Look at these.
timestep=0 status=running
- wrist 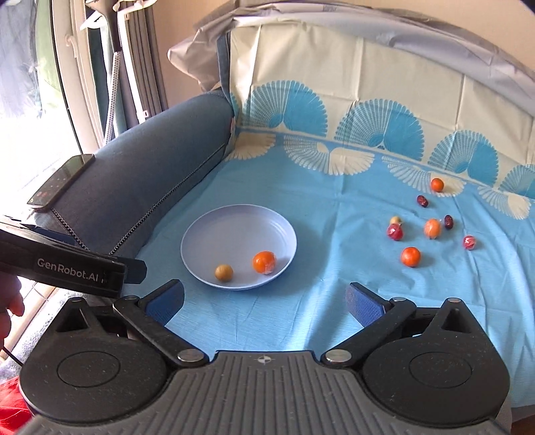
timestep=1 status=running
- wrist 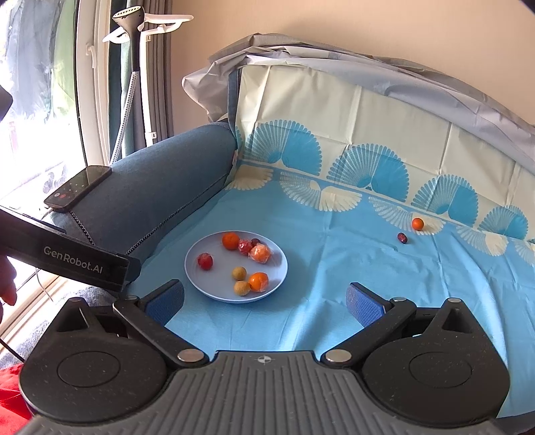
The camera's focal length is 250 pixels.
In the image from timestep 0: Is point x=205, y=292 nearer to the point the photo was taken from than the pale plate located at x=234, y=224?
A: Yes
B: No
A
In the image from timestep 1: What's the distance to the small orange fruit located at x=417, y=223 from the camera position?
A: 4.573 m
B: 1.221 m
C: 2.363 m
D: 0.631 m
D
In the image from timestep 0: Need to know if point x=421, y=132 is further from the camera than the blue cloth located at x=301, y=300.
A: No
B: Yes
B
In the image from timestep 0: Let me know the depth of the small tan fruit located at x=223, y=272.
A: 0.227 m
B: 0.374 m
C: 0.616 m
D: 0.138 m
B
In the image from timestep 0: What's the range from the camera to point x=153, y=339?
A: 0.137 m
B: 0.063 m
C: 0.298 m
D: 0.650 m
B
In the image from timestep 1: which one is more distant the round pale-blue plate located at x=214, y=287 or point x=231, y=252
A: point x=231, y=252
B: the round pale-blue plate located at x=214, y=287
A
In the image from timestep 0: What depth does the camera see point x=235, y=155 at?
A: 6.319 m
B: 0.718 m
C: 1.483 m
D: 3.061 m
B
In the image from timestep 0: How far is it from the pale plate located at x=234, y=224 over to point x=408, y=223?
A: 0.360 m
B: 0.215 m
A
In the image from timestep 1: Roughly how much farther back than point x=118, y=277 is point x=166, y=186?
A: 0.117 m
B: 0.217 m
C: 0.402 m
C
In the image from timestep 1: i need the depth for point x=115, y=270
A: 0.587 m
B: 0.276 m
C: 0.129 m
C
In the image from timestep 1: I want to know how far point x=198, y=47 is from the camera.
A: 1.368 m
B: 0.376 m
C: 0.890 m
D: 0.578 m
C
